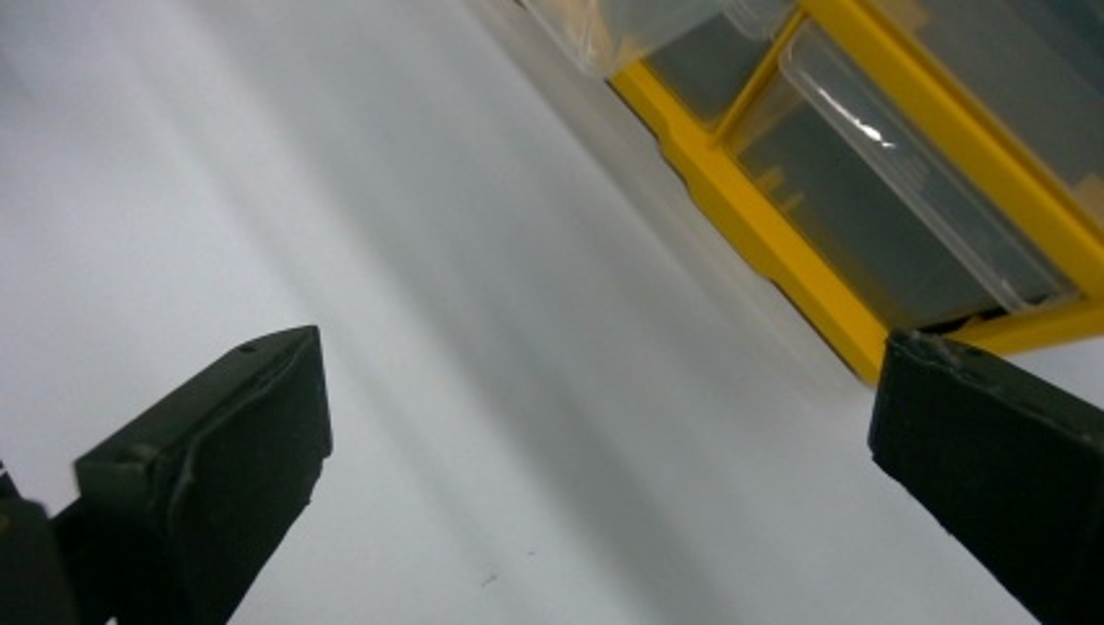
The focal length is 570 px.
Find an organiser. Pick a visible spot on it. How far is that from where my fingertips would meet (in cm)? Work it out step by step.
Where the fingertips would meet: pixel (595, 344), depth ≈ 11.2 cm
Organiser: pixel (933, 259), depth ≈ 20.1 cm
Forward = object depth − fingertip depth = 20.1 − 11.2 = 8.9 cm
Right of the fingertips ≈ 12.8 cm
Down from the fingertips ≈ -2.5 cm
Straight-line distance = √(forward² + right² + down²) = √(8.9² + 12.8² + (-2.5)²) = 15.8 cm
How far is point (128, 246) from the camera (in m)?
0.245
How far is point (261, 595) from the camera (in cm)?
21.2
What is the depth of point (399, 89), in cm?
28.0
